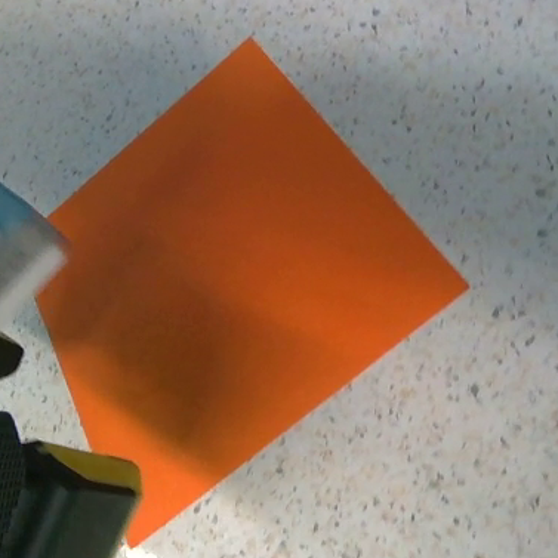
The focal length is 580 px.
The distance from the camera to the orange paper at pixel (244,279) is 0.280 m.
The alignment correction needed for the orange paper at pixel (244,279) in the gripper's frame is 0.024 m left and 0.075 m down.
